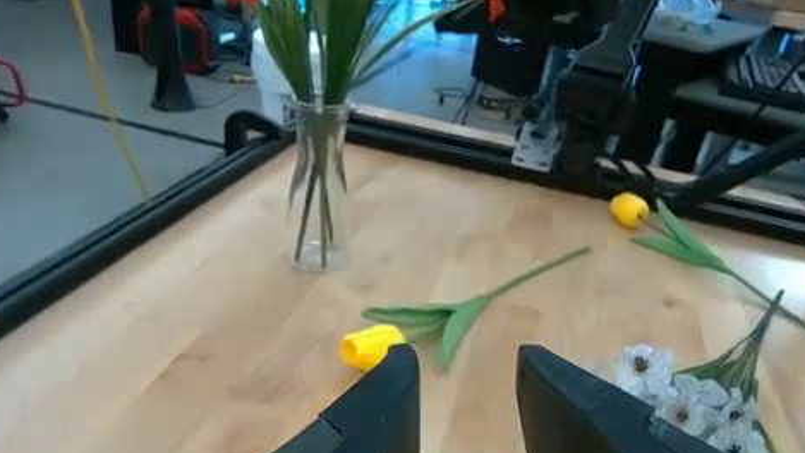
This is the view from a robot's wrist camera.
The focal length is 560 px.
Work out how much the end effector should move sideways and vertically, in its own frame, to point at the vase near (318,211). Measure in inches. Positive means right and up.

(-3.9, -2.0)

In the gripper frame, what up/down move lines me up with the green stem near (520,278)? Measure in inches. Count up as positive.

-4.7

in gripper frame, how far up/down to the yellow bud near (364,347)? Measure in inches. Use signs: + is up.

-4.3

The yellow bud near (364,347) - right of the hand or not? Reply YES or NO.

NO

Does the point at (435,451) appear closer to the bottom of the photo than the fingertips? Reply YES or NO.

YES

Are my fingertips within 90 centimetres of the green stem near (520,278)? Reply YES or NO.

YES

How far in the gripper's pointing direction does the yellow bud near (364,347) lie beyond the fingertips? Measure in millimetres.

236

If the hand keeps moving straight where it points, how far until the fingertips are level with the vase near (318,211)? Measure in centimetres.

37.7

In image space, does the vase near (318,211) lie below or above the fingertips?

above

